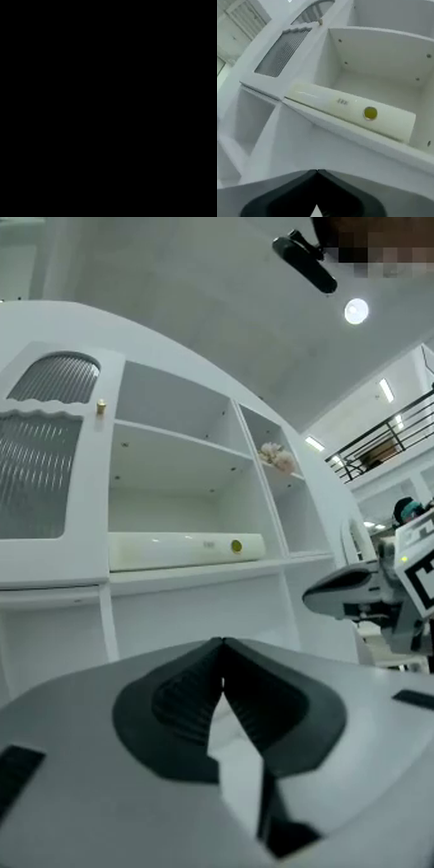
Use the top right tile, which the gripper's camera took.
How wide does the hand have to open to take the slab located at 358,110?
A) 57 millimetres
B) 37 millimetres

A)

